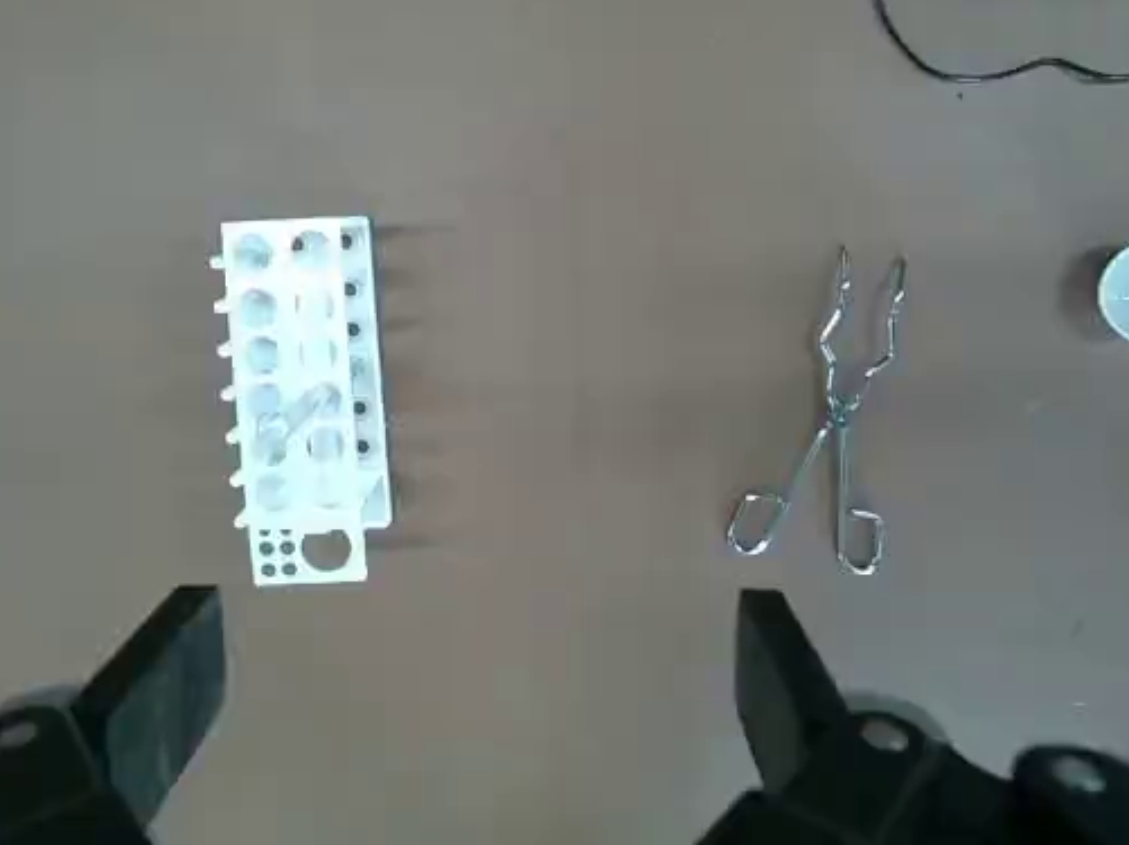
Please estimate the real-world length of the tube rack at (303, 399), taking its longest visible dimension. [millimetres] A rough figure will do.
=> 220
